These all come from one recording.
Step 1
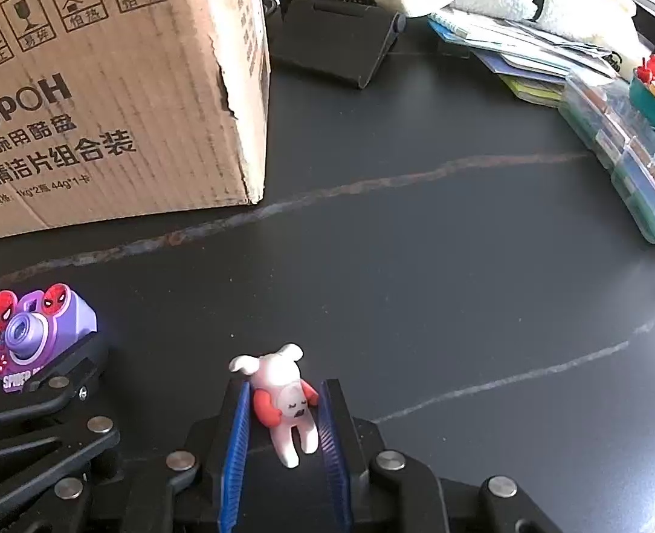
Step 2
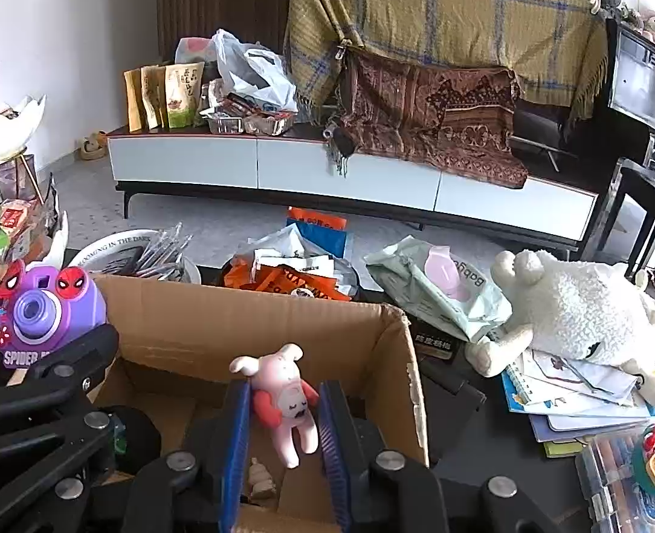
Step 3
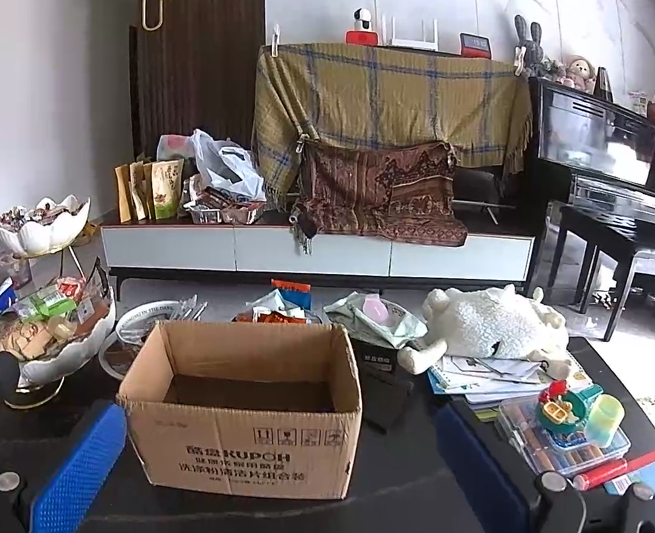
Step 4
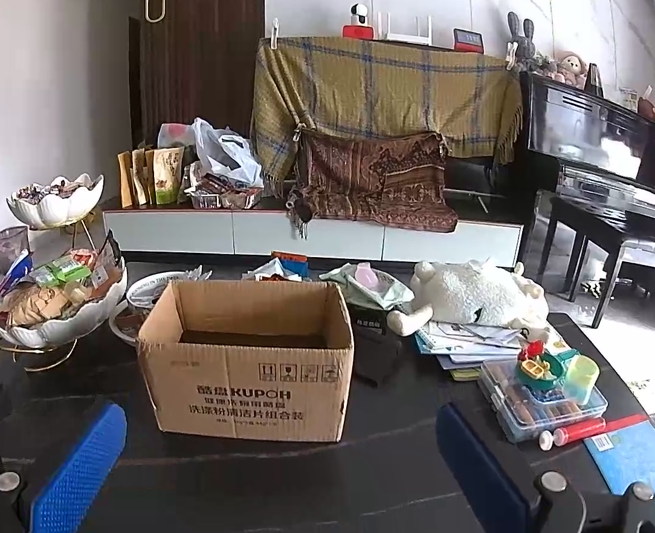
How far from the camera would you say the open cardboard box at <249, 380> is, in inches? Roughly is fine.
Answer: Around 15 in.
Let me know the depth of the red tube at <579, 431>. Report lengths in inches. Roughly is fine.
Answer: Its depth is about 16 in.
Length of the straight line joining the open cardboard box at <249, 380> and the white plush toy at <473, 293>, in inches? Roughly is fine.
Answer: About 17 in, straight-line.
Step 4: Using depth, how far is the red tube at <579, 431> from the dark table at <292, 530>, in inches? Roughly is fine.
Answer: I get 16 in.
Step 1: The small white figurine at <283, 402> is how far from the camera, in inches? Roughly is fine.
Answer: I'd estimate 4 in.
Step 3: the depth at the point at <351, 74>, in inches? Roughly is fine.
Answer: I'd say 58 in.
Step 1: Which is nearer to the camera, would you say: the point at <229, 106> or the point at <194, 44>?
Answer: It's the point at <194, 44>.
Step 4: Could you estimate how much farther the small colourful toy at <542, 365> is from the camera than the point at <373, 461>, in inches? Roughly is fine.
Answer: About 3 in further away.
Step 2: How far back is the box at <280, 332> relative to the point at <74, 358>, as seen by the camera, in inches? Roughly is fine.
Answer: 5 in behind.
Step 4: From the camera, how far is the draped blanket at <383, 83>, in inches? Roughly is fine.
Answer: Depth: 60 in.
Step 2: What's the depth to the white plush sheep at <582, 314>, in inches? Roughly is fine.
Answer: 13 in.
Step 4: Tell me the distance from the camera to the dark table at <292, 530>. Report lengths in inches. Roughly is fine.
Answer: Close to 12 in.
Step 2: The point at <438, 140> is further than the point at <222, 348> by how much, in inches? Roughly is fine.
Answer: Roughly 42 in farther from the camera.
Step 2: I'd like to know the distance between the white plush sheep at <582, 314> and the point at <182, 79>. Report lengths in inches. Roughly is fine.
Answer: Just about 57 in.
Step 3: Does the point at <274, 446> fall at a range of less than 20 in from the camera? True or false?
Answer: True
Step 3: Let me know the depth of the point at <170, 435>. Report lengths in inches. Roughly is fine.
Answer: Estimated at 12 in.
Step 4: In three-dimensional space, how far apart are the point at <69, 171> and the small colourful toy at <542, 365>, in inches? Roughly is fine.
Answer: Around 133 in, point to point.
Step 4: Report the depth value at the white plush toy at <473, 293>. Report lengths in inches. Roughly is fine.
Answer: Approximately 24 in.
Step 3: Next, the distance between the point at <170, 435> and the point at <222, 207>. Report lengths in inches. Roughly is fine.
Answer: Estimated: 51 in.
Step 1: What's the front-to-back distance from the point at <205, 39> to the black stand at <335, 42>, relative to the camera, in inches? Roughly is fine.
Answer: That's about 6 in.
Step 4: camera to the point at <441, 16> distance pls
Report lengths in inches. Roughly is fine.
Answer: The camera is 60 in from the point at <441, 16>.
